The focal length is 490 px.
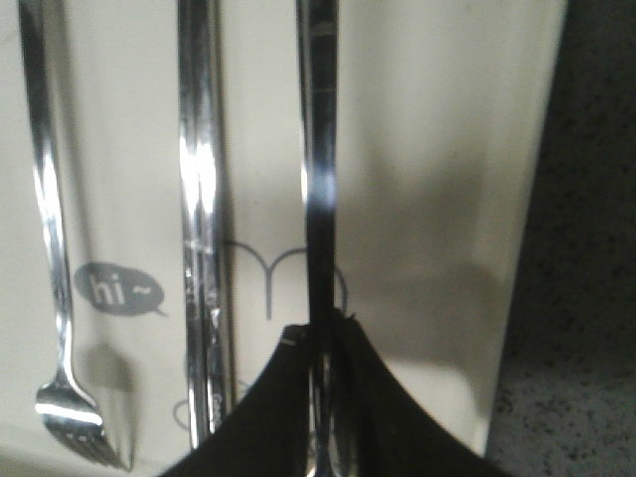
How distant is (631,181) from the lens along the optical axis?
0.111 m

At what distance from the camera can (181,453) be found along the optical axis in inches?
6.94

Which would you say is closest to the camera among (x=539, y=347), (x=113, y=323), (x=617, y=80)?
(x=617, y=80)

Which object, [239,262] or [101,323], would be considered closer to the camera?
[239,262]

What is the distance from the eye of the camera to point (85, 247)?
0.157m

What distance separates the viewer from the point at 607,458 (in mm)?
134

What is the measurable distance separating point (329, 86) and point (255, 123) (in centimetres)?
3.5

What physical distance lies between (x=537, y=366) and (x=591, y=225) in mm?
40

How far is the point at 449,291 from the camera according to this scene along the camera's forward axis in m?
0.129

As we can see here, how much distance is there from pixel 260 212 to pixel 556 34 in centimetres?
8.3

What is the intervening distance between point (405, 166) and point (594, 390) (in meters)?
0.077

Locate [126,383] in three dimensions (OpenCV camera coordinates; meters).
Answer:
(-0.065, 0.054, 0.171)

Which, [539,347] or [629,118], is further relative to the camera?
[539,347]

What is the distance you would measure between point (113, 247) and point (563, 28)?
0.135 m

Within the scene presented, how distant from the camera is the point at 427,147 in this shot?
0.120 meters

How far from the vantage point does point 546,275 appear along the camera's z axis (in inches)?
4.81

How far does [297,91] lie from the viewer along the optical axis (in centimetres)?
12.4

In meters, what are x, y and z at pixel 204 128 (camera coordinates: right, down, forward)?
(-0.030, -0.027, 0.132)

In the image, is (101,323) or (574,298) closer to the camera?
(574,298)

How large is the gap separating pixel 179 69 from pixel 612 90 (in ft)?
0.337

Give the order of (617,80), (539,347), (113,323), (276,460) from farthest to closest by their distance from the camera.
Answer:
(113,323)
(539,347)
(617,80)
(276,460)

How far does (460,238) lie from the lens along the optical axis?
12.4 centimetres

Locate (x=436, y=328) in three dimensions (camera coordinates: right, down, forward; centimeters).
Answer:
(3.3, 2.8, 13.4)
